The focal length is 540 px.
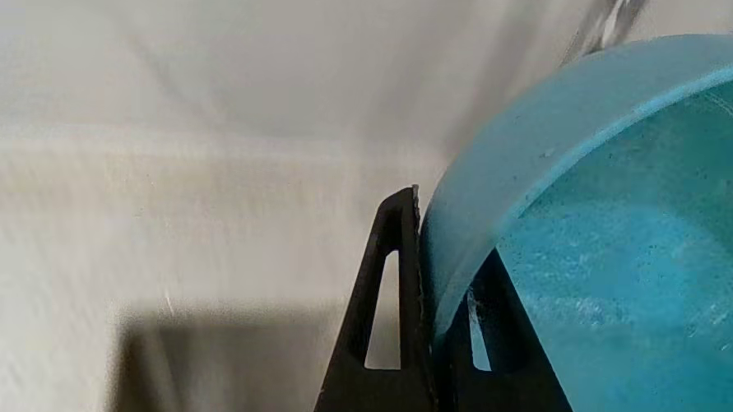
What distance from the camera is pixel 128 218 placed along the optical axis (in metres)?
0.364

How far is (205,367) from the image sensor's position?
13.45 inches

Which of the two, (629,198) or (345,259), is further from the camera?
(345,259)

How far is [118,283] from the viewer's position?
32.7 centimetres

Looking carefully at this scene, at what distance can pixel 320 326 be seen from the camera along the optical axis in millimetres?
344

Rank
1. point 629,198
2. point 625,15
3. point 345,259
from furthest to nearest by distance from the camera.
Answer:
1. point 345,259
2. point 625,15
3. point 629,198

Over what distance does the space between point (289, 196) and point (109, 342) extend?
0.525 feet

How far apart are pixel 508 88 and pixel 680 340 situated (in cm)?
27.7

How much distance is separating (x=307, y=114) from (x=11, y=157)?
195 mm

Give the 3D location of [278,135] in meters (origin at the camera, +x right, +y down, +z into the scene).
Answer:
(-0.063, -0.051, 0.392)

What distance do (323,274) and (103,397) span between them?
0.152 meters

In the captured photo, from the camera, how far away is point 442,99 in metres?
0.394

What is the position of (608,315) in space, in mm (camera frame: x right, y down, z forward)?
(70, 32, 153)

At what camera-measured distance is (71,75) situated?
338 millimetres

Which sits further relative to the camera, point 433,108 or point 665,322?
point 433,108

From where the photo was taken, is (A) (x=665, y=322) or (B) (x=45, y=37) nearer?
(A) (x=665, y=322)

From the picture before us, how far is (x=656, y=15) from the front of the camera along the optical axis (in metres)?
0.372

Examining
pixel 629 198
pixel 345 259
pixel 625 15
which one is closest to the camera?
pixel 629 198

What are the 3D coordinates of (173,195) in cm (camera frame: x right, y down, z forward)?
(-13.6, -0.8, 38.2)

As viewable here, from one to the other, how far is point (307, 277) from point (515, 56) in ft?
0.690

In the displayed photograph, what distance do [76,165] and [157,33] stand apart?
107 millimetres

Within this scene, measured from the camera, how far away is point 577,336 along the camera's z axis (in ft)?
0.498

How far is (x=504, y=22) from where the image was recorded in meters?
0.358
